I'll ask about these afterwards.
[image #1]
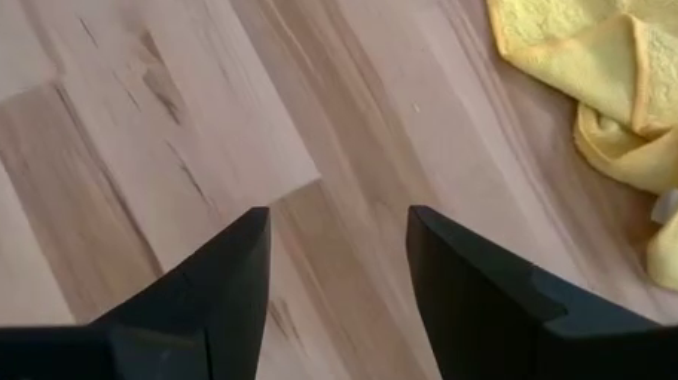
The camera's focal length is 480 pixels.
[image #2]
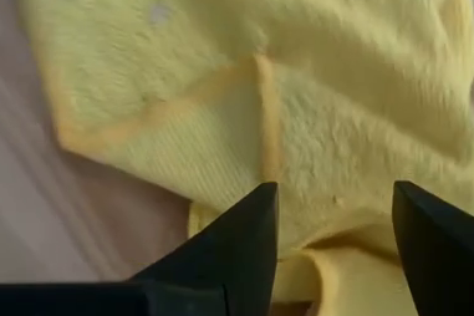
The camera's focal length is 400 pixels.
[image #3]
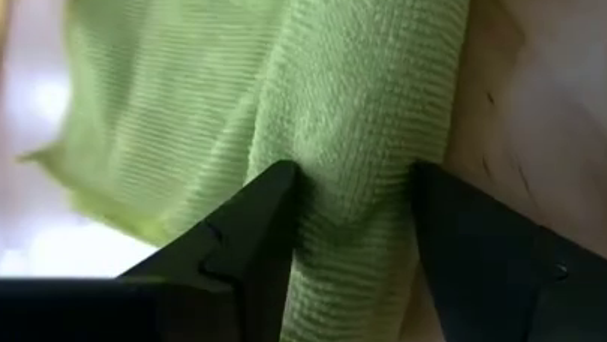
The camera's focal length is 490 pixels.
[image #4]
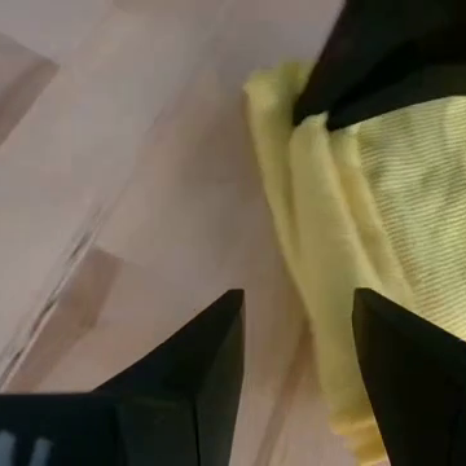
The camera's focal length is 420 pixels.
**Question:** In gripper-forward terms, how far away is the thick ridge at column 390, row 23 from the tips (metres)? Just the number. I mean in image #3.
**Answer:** 0.009

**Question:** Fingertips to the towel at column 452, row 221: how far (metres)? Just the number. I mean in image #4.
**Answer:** 0.106

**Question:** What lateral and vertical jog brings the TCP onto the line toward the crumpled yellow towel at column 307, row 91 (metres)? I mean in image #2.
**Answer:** 0.007 left; 0.015 up

